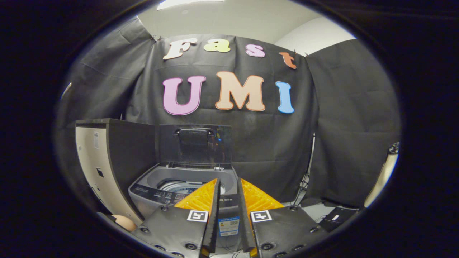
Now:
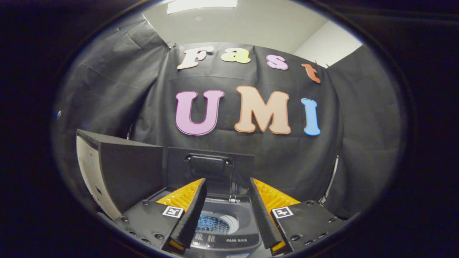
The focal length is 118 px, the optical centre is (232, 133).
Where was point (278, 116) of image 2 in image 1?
[254, 96]
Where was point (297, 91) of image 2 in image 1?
[272, 75]
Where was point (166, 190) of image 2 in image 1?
[159, 165]
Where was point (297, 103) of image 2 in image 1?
[271, 85]
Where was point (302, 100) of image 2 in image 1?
[277, 83]
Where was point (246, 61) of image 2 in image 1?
[226, 50]
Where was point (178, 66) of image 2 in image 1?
[163, 57]
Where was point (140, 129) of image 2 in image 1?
[130, 115]
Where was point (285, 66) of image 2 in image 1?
[263, 54]
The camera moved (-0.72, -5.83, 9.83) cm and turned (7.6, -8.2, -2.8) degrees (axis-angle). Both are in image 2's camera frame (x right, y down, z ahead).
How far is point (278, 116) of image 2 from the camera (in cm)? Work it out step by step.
Match in image 1: (254, 96)
Lens distortion: too large to triangulate
Estimated depth ≈ 61.6 cm
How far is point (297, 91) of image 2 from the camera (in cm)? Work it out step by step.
Match in image 1: (272, 75)
Lens distortion: too large to triangulate
Estimated depth ≈ 65.3 cm
